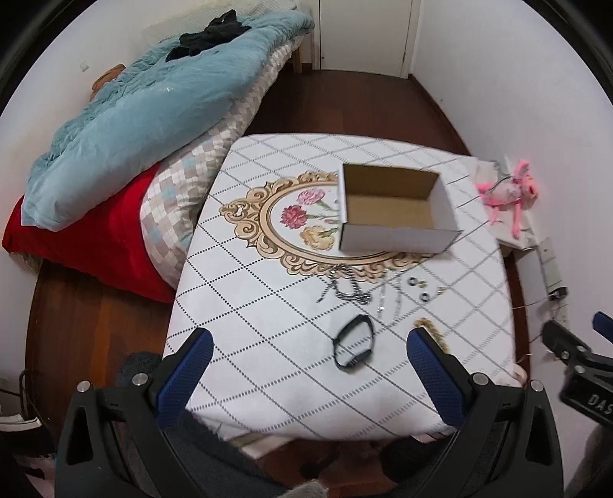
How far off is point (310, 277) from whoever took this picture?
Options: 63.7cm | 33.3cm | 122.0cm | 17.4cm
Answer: 33.3cm
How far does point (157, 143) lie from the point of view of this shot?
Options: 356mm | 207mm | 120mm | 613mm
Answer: 356mm
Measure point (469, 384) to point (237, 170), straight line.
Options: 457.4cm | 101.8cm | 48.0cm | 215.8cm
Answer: 48.0cm
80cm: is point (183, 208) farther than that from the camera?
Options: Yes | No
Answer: No
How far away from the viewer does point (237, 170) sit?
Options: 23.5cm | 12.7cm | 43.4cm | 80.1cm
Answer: 43.4cm
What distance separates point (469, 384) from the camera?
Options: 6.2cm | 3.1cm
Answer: 6.2cm
